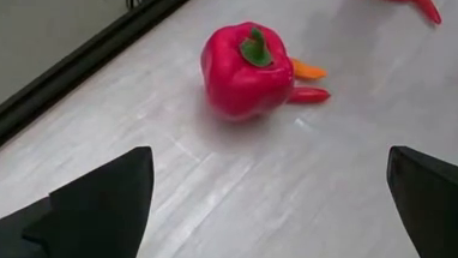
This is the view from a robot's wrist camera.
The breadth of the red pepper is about 0.070 metres.
